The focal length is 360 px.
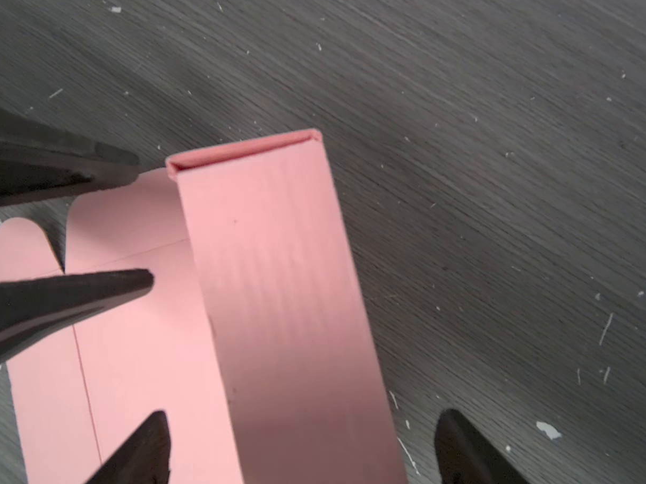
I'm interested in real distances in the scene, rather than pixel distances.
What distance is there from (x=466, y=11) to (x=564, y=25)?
0.053 m

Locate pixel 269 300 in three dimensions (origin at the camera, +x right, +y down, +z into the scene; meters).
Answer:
(-0.014, 0.014, 0.090)

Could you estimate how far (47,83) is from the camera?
196 millimetres

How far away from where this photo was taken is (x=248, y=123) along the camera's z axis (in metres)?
0.195

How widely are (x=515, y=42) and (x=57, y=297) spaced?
23.5 cm

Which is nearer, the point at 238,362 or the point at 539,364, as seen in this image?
the point at 238,362

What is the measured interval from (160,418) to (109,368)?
12.9 centimetres

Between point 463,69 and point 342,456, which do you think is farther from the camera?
point 463,69

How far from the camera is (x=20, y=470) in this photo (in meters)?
0.195

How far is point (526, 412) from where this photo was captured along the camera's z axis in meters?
0.193

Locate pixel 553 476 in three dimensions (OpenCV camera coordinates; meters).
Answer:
(0.117, 0.111, 0.193)

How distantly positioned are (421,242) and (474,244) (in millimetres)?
28

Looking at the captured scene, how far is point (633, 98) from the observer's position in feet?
0.638

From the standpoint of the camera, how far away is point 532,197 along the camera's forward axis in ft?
0.637

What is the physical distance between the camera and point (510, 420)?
19.3cm

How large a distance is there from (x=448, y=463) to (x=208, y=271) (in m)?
0.074

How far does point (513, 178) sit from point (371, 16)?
11.4cm

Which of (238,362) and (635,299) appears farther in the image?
(635,299)

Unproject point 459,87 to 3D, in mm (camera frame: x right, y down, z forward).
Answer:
(74, -80, 195)

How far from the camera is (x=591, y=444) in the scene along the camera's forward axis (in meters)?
0.193

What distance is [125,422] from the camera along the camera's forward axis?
0.637 ft
